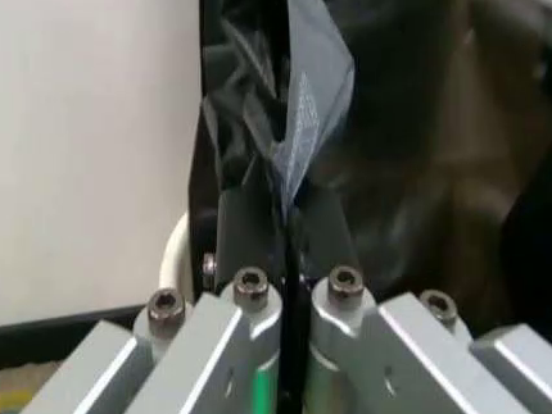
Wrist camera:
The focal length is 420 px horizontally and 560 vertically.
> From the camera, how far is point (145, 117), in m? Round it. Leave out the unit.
0.46
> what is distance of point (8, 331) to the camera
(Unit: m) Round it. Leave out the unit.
0.47
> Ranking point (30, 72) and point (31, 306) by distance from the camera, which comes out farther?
point (31, 306)
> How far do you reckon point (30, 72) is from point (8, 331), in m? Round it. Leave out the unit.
0.24
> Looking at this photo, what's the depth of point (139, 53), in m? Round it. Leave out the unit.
0.43
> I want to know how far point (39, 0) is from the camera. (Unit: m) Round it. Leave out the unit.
0.38
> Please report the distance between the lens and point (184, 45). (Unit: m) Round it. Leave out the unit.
0.45
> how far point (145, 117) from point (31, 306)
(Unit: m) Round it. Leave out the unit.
0.23
